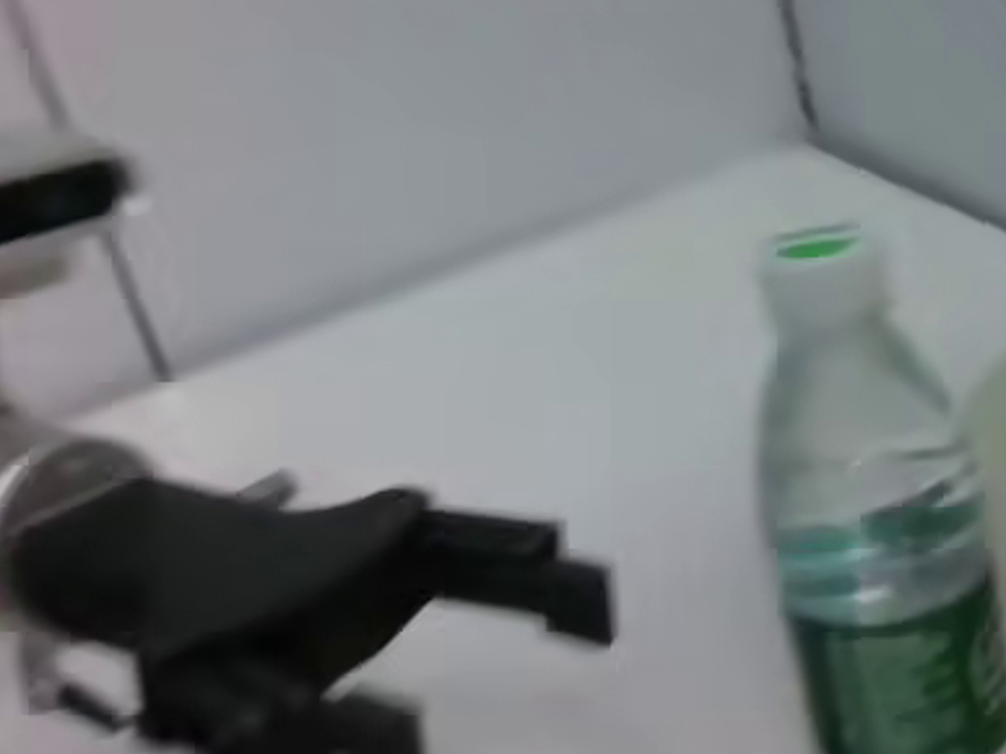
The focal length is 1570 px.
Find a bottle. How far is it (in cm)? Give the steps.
Pixel: (864, 461)
Edge pixels: (768, 533), (979, 499)
Span in the image = sqrt((979 - 768)^2 + (533 - 499)^2) = 214 px
Real span ≈ 5.5 cm
Distance = focal length * real span / span in the image = 1570 * 5.5 / 214 = 40.4 cm
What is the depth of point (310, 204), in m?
0.849
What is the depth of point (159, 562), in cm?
40.0
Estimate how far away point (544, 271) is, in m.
0.859
